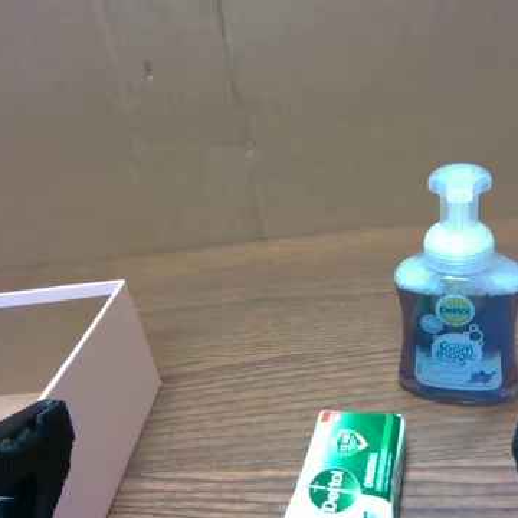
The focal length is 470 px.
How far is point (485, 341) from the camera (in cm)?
29.1
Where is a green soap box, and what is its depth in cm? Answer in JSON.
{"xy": [354, 464], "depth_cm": 26.1}
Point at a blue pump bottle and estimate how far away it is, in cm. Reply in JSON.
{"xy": [461, 311], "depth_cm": 28.4}
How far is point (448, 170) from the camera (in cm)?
27.1
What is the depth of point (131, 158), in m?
0.603
